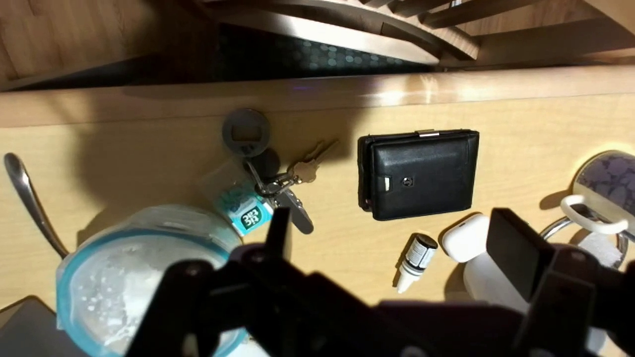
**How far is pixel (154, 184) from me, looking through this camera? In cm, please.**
35.5 cm.

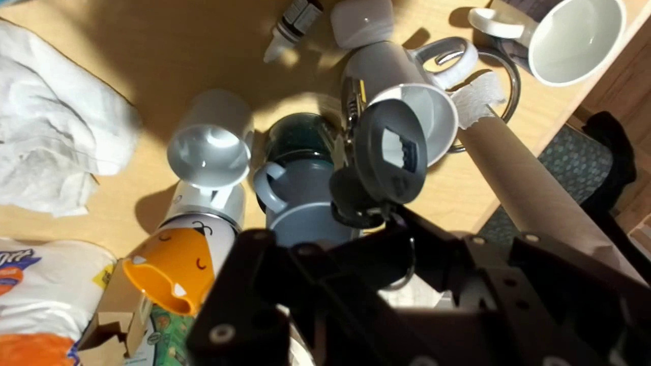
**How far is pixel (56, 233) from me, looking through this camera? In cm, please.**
49.4 cm.

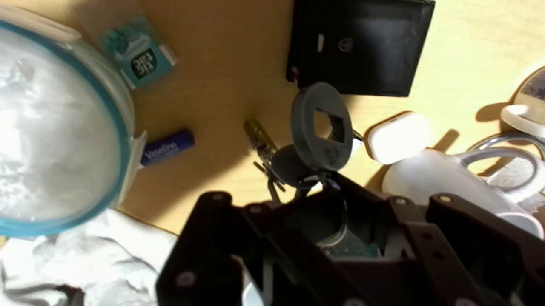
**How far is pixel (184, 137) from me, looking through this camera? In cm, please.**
29.3 cm.

